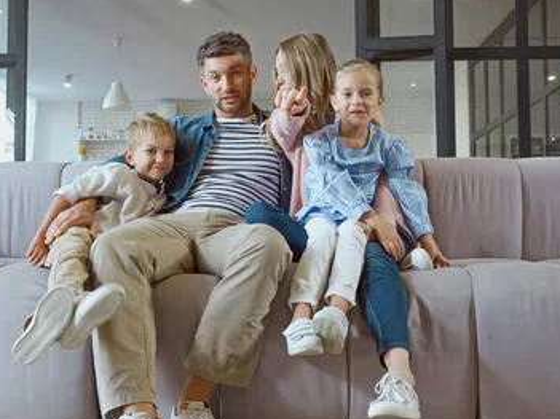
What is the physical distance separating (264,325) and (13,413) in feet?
1.93

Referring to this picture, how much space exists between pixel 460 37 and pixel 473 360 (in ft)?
7.66

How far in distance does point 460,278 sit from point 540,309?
169 millimetres

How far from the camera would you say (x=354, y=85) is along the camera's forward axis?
5.85 ft

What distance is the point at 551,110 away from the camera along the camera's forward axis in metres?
3.47

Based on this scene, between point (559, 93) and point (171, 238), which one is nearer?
point (171, 238)

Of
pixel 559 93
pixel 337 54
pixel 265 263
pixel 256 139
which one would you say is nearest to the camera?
pixel 265 263

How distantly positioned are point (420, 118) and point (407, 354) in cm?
235

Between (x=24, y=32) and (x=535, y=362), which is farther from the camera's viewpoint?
(x=24, y=32)

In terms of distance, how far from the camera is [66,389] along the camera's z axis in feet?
4.75

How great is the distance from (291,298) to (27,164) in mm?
1254

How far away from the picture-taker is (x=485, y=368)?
1450 mm

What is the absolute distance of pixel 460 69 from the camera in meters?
3.44

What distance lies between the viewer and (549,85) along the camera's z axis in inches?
138

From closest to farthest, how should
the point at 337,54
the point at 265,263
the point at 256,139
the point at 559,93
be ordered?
the point at 265,263 → the point at 256,139 → the point at 559,93 → the point at 337,54

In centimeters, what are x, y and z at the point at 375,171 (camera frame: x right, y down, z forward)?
(25, -10, 181)

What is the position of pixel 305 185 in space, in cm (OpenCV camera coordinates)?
(6, -6, 177)

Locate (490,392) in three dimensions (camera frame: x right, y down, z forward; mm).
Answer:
(436, 382, 1446)

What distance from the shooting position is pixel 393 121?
3.46 m

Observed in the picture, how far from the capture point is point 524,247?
7.13ft

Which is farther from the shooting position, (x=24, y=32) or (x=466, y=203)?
(x=24, y=32)

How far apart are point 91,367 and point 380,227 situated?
0.73 meters

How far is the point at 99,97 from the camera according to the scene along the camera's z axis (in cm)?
921
